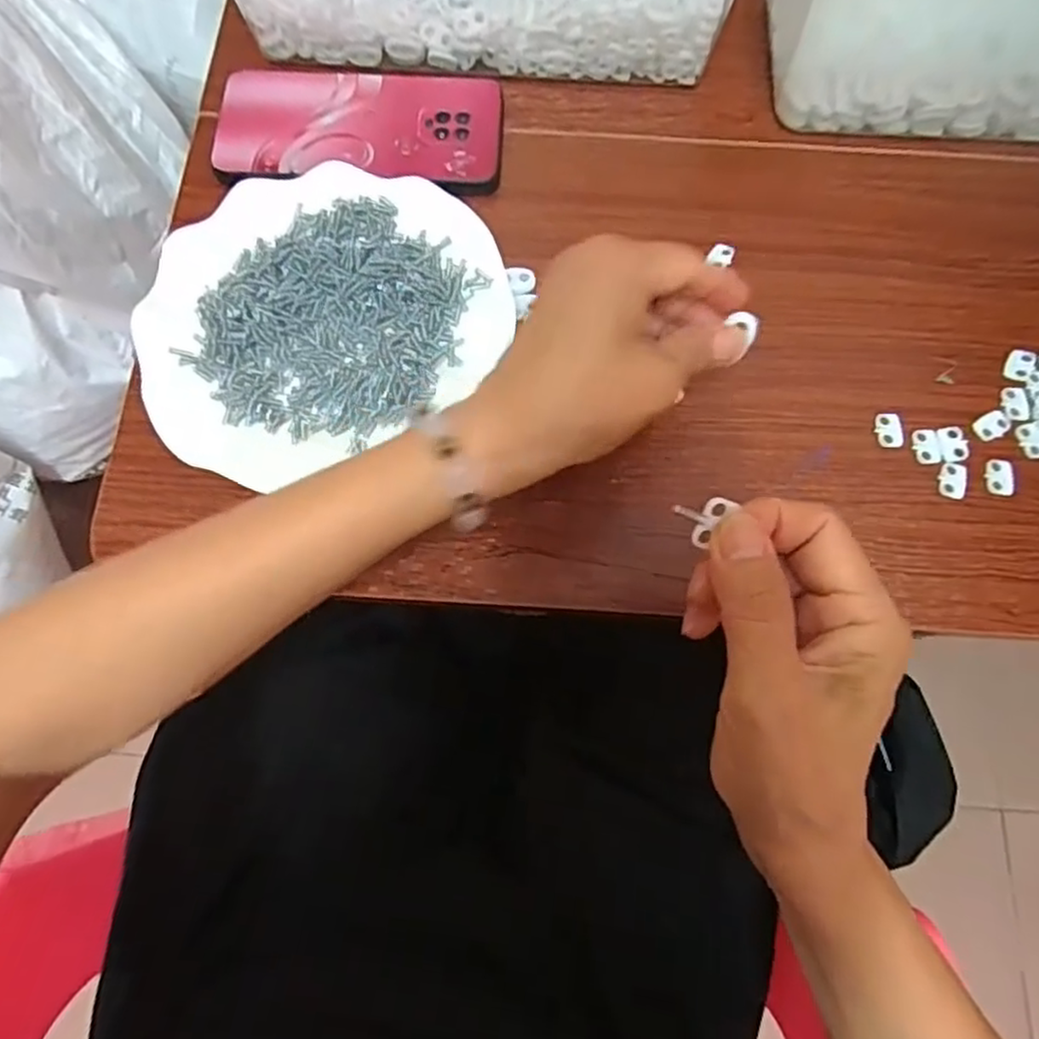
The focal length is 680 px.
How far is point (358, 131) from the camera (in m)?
0.393
